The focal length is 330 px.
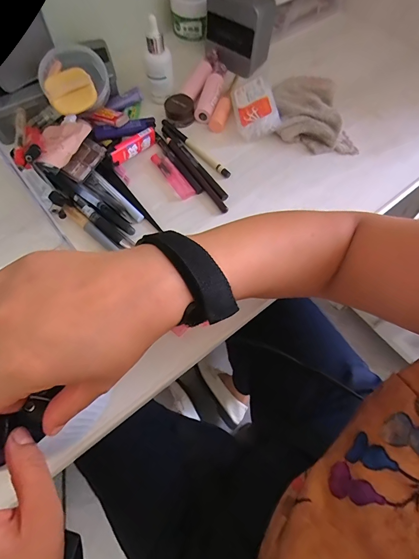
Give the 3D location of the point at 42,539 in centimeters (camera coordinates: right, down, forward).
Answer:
(-8.9, 13.9, 17.8)

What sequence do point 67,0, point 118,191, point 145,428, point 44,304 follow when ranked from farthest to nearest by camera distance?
point 67,0
point 145,428
point 118,191
point 44,304

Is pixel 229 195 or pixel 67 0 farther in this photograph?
pixel 67 0

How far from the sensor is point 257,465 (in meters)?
0.474

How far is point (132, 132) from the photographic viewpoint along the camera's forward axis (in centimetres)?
42.4

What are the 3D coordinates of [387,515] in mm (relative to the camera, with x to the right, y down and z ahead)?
(102, 135, 190)

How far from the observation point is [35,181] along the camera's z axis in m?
0.372

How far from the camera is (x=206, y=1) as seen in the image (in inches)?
17.65

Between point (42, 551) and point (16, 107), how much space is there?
447 millimetres

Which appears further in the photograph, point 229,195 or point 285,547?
point 229,195

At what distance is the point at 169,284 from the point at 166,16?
1.706 ft

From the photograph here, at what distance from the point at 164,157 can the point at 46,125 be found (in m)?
0.161

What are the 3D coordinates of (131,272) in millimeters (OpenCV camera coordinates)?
(-43, -4, 182)

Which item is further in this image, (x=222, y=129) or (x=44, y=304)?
(x=222, y=129)

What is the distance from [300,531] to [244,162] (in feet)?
1.273

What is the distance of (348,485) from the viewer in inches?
8.19

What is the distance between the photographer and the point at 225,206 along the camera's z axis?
390 millimetres

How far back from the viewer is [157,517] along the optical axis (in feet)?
1.455

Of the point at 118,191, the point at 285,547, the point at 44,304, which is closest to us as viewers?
the point at 44,304

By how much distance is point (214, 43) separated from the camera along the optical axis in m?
0.482

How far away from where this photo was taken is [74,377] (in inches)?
6.73

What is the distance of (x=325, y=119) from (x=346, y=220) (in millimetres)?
197

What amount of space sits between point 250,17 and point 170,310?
429mm
